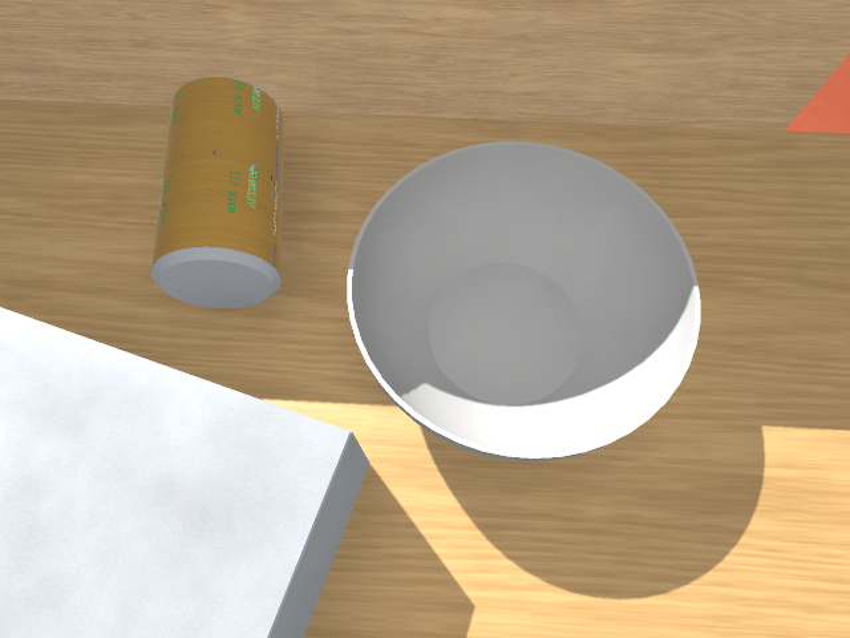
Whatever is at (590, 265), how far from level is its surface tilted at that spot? About 45°
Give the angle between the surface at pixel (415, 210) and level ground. About 69°
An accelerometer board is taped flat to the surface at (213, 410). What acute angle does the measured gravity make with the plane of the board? About 90°
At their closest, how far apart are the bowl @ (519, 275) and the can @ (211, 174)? About 2 inches
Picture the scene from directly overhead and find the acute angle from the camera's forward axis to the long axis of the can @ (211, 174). About 5°
